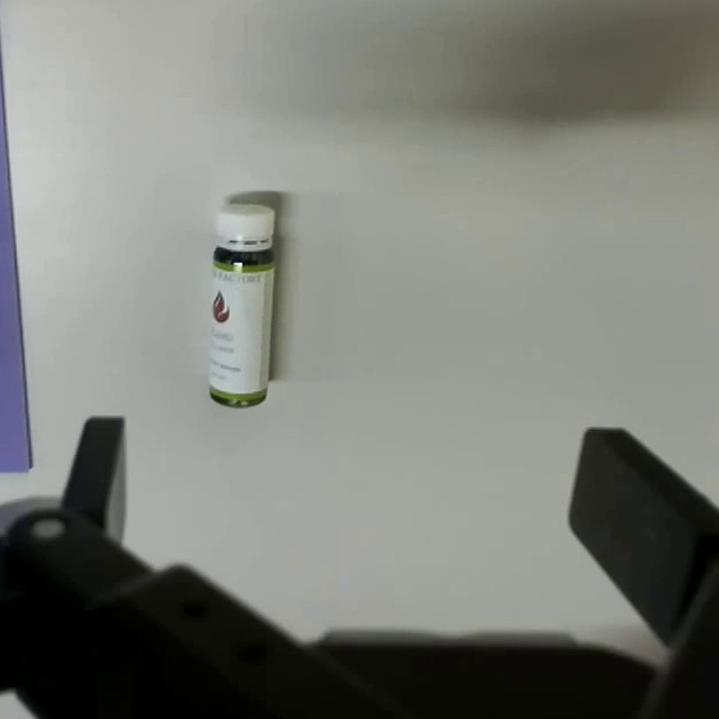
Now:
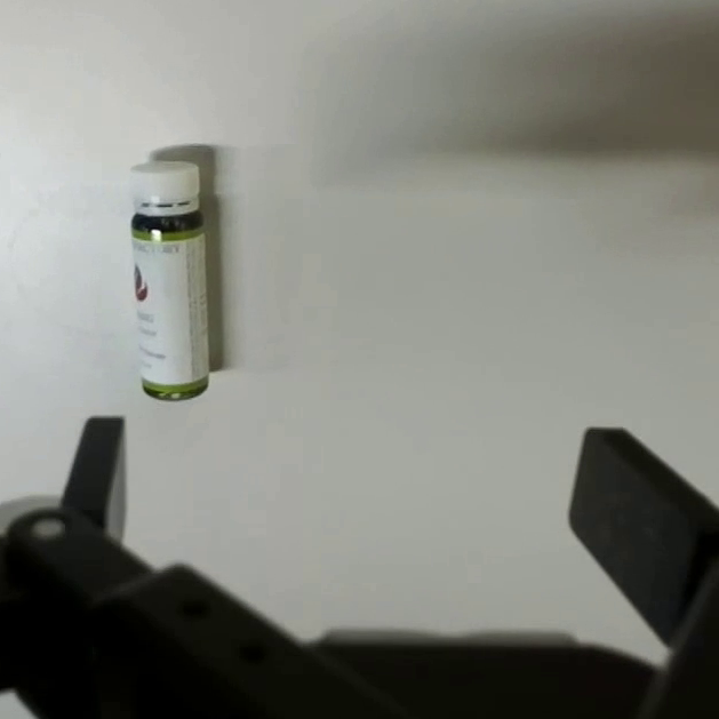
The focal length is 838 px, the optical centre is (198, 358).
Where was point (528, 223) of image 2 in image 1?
[529, 258]
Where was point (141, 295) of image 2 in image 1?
[221, 317]
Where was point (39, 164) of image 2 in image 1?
[128, 202]
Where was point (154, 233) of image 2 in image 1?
[236, 265]
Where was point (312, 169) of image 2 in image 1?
[363, 212]
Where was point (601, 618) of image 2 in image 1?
[567, 577]
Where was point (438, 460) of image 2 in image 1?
[447, 452]
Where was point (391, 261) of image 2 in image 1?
[421, 288]
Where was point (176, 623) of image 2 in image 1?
on the gripper
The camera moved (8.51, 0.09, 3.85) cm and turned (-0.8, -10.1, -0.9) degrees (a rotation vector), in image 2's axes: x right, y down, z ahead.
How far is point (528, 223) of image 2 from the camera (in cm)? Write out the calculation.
Same point in image 1: (529, 258)
Lens distortion: small
Corrected for the turn = (529, 258) rotated by (0.8, 10.1, 0.9) degrees = (717, 243)
Disparity in x = 717 - 528 = 189 px
Pixels from centre = 717 - 198 = 519 px
Depth = (focal length * move right - pixels from centre * move ahead) / disparity = (838 * 8.51 - 519 * 3.85) / 189 = (7131.38 - 1998.15) / 189 = 5133.23 / 189 = 27.2 cm
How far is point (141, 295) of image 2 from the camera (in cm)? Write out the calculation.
Same point in image 1: (221, 317)
Lens distortion: small
Corrected for the turn = (221, 317) rotated by (0.8, 10.1, 0.9) degrees = (372, 306)
Disparity in x = 372 - 141 = 231 px
Pixels from centre = 372 - 198 = 174 px
Depth = (focal length * move right - pixels from centre * move ahead) / disparity = (838 * 8.51 - 174 * 3.85) / 231 = (7131.38 - 669.9) / 231 = 6461.48 / 231 = 28.0 cm
